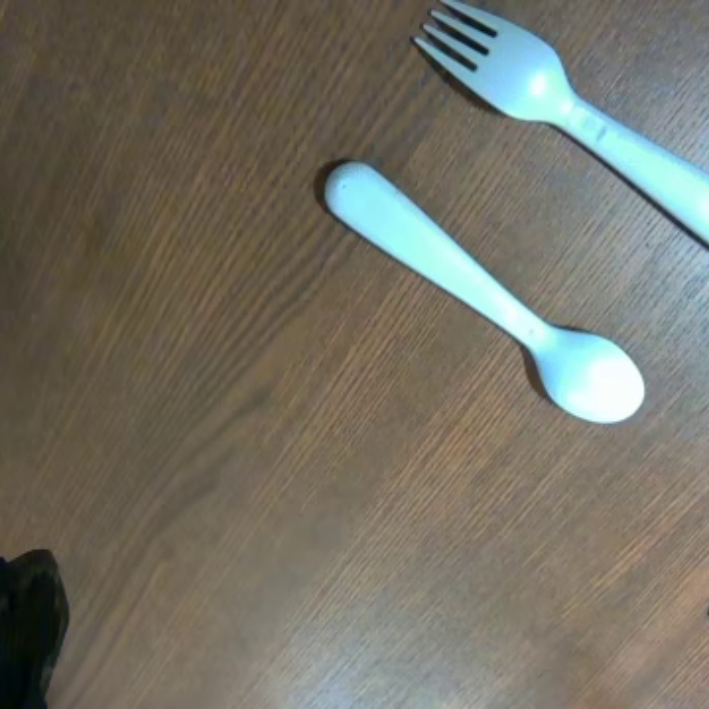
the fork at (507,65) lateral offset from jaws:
Right by 4.5 centimetres.
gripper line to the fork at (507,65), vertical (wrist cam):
Up by 7.0 centimetres.
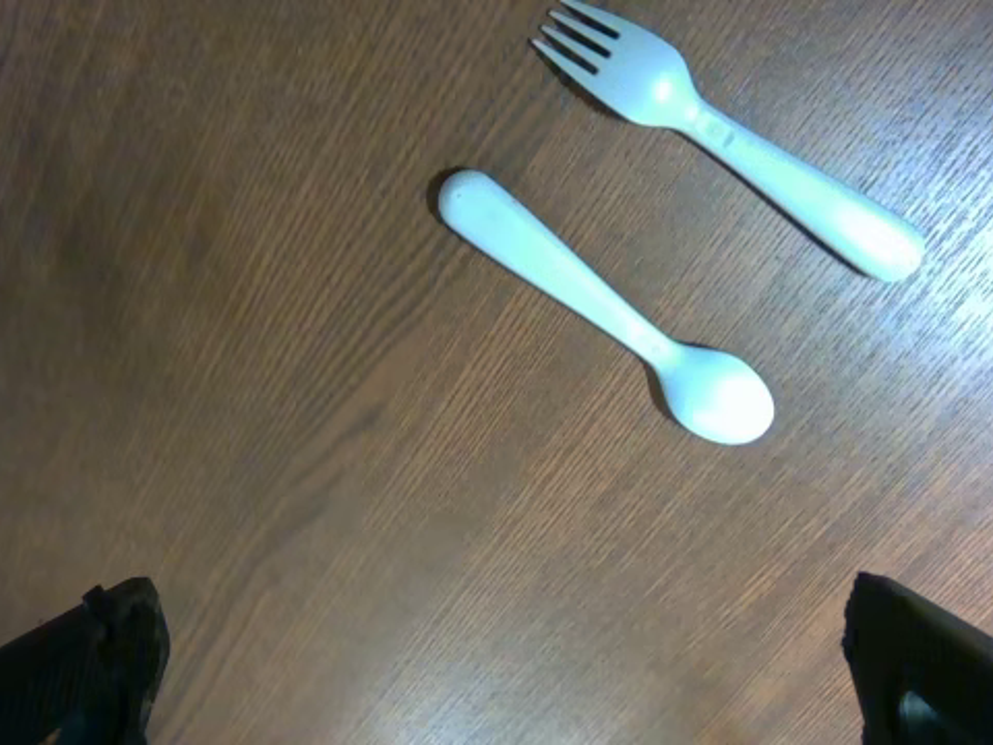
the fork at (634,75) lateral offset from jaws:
Right by 4.6 centimetres.
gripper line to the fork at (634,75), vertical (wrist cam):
Up by 6.8 centimetres.
